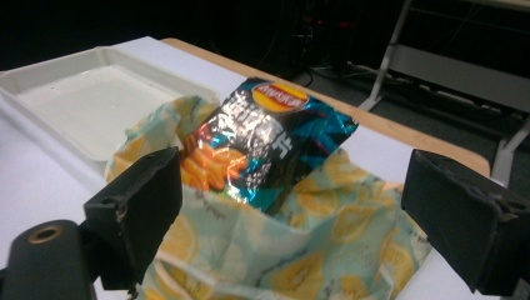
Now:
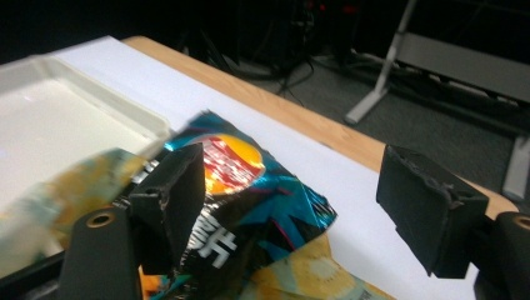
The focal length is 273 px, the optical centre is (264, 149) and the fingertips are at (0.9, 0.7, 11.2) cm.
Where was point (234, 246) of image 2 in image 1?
[290, 147]
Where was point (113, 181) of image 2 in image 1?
[192, 120]
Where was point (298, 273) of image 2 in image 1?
[331, 172]
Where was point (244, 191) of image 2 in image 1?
[298, 110]
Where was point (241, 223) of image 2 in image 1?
[295, 132]
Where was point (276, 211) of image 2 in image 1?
[315, 131]
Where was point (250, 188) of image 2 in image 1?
[301, 108]
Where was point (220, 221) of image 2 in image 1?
[283, 127]
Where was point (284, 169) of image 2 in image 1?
[321, 101]
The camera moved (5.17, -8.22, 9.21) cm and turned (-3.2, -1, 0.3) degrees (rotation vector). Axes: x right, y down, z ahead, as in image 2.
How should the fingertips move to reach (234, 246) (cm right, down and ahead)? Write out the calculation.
In image 1: (290, 147)
Lens distortion: small
With the camera's turn undone = (290, 147) rotated by (3.2, 1, -0.3) degrees = (295, 132)
Shift in y = 132 − 246 = -114 px
Pixels from centre = 132 − 149 = -17 px
Depth = (focal length × move down − pixels from centre × move ahead) ÷ shift = (273 × (-8.22) − (-17) × 9.21) ÷ (-114) = (-2244.06 − (-156.57)) ÷ (-114) = -2087.49 ÷ (-114) = 18.3 cm
Right of the camera = (x − centre x) × depth ÷ focal length = (234 − 264) × 18.3 ÷ 273 = -2.0 cm
Down from the camera = (y − centre y) × depth ÷ focal length = (246 − 149) × 18.3 ÷ 273 = 6.5 cm
From the fingertips = (right, down, depth) − fingertips = (-2.0, 6.5, 18.3) − (0.9, 0.7, 11.2) = (-2.9, 5.8, 7.1) cm
Between the fingers? no
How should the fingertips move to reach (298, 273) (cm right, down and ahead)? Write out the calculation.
In image 1: (331, 172)
Lens distortion: small
With the camera's turn undone = (331, 172) rotated by (3.2, 1, -0.3) degrees = (336, 156)
Shift in y = 156 − 273 = -117 px
Pixels from centre = 156 − 149 = 7 px
Depth = (focal length × move down − pixels from centre × move ahead) ÷ shift = (273 × (-8.22) − 7 × 9.21) ÷ (-117) = (-2244.06 − 64.47) ÷ (-117) = -2308.53 ÷ (-117) = 19.7 cm
Right of the camera = (x − centre x) × depth ÷ focal length = (298 − 264) × 19.7 ÷ 273 = 2.5 cm
Down from the camera = (y − centre y) × depth ÷ focal length = (273 − 149) × 19.7 ÷ 273 = 8.9 cm
From the fingertips = (right, down, depth) − fingertips = (2.5, 8.9, 19.7) − (0.9, 0.7, 11.2) = (1.6, 8.2, 8.5) cm
Between the fingers? no
